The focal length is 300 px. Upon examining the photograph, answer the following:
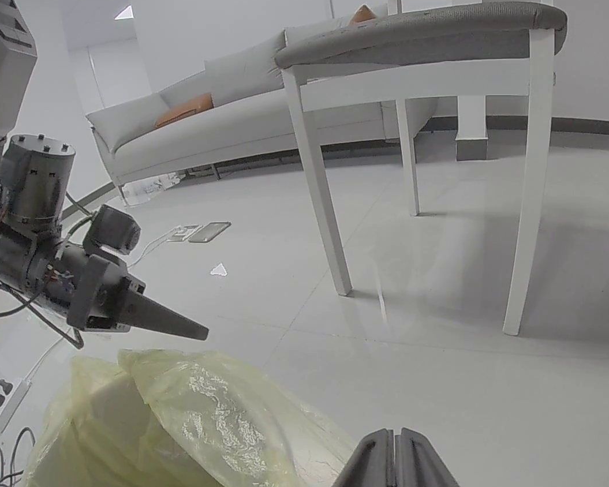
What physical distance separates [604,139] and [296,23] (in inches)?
82.36

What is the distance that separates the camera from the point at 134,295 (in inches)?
8.50

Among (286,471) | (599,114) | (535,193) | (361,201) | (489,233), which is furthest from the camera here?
(599,114)

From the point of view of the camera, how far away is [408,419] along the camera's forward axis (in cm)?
32.8

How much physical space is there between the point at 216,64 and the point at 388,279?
6.904 feet

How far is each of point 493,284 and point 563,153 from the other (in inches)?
43.10

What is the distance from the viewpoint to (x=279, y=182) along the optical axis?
146.9 centimetres

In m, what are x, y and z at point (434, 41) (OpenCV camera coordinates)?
(0.122, -0.218, 0.263)

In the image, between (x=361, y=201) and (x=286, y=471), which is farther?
(x=361, y=201)

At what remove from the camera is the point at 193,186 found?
6.624 feet

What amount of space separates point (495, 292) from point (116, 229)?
557mm

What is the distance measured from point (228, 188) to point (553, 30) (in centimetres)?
158.5

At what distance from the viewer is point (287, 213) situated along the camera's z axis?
1.081m

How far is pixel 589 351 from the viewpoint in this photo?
0.288 m

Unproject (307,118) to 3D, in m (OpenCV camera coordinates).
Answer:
(-0.001, -0.192, 0.455)

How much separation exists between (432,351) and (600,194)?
832 mm

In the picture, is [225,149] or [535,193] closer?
[535,193]

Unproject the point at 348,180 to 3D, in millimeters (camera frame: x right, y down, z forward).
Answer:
(177, -261, 1230)

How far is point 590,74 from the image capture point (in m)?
1.107

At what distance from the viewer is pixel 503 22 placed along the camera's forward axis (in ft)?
0.668

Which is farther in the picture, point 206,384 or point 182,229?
point 182,229

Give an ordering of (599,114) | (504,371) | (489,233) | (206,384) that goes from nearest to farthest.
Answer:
(206,384), (504,371), (489,233), (599,114)

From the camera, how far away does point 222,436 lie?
123 millimetres
